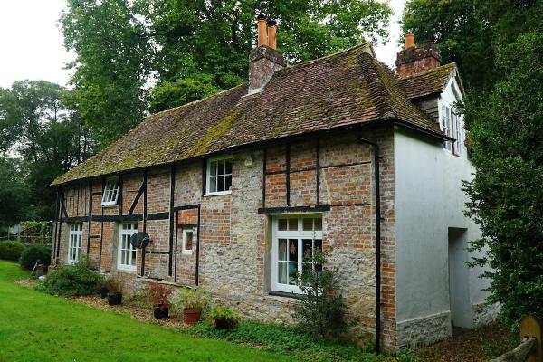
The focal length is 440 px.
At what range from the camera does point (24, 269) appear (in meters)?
21.4

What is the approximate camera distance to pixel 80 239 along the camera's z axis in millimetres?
17812

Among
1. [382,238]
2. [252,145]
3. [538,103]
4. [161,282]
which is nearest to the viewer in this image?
[538,103]

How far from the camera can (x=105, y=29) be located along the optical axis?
21984 millimetres

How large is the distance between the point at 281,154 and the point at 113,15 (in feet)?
54.0

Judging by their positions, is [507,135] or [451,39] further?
[451,39]

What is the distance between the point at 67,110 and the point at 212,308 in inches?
1609

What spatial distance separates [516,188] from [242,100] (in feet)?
30.5

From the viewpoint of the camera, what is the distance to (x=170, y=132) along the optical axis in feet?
51.4

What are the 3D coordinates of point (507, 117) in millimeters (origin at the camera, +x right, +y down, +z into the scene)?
(3377, -914, 6316)

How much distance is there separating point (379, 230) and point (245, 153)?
13.1ft

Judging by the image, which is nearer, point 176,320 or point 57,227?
point 176,320

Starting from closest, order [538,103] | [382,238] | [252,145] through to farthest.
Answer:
1. [538,103]
2. [382,238]
3. [252,145]

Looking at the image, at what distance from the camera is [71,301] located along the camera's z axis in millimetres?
13203

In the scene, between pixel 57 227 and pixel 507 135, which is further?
pixel 57 227

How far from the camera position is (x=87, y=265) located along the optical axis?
1554 centimetres

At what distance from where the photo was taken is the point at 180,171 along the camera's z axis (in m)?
12.8

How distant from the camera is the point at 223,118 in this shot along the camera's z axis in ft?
44.3

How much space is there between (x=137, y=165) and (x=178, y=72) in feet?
31.1

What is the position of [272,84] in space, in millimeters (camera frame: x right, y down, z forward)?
(41, -2889, 13219)

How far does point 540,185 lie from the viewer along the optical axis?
18.6 feet

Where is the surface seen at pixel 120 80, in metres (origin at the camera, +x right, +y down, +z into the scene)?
(-7.66, -5.13, 22.42)

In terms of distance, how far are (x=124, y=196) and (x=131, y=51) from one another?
36.0 ft
